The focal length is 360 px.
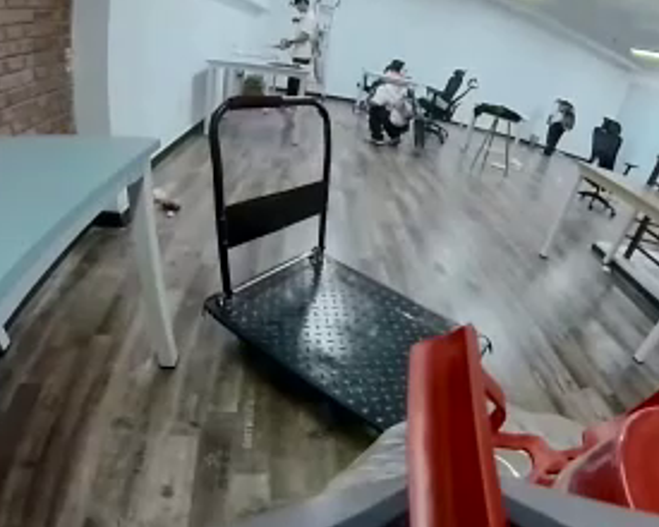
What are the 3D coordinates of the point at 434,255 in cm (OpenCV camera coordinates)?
(62.3, -5.7, 210.0)

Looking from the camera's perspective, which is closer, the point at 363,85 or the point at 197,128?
the point at 197,128

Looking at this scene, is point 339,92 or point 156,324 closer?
point 156,324

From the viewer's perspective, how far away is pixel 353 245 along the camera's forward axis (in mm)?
2087

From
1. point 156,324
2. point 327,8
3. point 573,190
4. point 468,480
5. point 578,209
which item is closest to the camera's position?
point 468,480

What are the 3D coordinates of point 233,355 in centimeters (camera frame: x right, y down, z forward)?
(-35.0, 32.2, 130.2)

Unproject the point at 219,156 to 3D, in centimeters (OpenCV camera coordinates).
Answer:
(-31.1, -29.4, 102.4)

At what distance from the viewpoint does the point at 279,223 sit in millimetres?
1291

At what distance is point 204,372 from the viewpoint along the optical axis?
48.31 inches

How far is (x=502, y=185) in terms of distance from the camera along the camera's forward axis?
3.678 metres

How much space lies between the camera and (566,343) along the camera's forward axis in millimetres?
1471

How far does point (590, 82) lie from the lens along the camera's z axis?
5.484 meters

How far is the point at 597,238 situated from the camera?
9.263ft

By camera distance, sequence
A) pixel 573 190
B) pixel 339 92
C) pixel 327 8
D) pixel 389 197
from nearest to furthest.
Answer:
pixel 573 190
pixel 389 197
pixel 327 8
pixel 339 92

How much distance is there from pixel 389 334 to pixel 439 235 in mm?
1296

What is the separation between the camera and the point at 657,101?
4549 mm

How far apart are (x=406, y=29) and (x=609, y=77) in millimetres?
4133

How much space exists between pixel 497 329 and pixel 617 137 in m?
3.465

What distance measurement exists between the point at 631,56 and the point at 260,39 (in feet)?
22.428

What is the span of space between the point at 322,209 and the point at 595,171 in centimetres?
164.8

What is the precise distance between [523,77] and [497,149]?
78.75 inches

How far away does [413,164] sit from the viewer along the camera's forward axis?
376.2cm

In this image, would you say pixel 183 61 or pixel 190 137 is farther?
pixel 190 137
